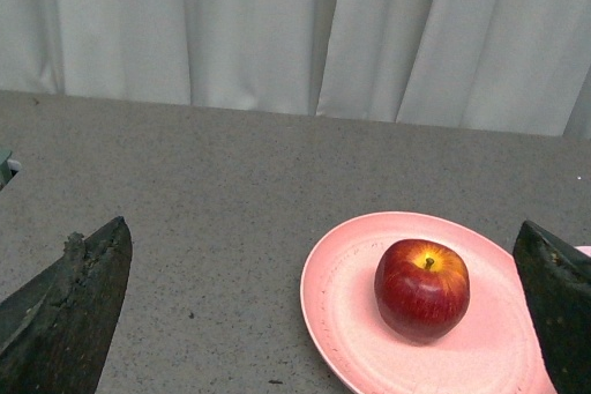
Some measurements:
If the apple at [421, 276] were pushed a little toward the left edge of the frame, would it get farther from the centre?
No.
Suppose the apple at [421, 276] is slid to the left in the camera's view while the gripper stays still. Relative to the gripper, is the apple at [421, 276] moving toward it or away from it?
Toward it.
